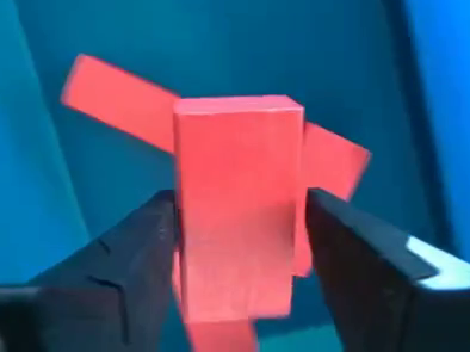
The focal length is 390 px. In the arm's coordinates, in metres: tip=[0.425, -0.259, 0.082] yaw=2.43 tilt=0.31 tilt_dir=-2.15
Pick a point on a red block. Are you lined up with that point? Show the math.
Red block: pixel (236, 203)
Where the gripper would land: (244, 204)
Gap right in the picture ≈ -0.003 m
Gap up in the picture ≈ 0.003 m
Picture right, in the arm's axes = (cos(yaw), sin(yaw)) = (cos(2.43), sin(2.43)) = (-0.757, 0.653)
Picture up, in the arm's axes = (-sin(yaw), cos(yaw)) = (-0.653, -0.757)
Move = gap right * picture right + gap up * picture up = -0.003 * (-0.757, 0.653) + 0.003 * (-0.653, -0.757) = (0.000, -0.004) m
New position = tip + move = (0.425, -0.259) + (0.000, -0.004) = (0.425, -0.263) m
Distance to move = sqrt(0.000^2 + (-0.004)^2) = 0.004 m
Lined up (within 0.02 m)? 0.004 < 0.02, so yes
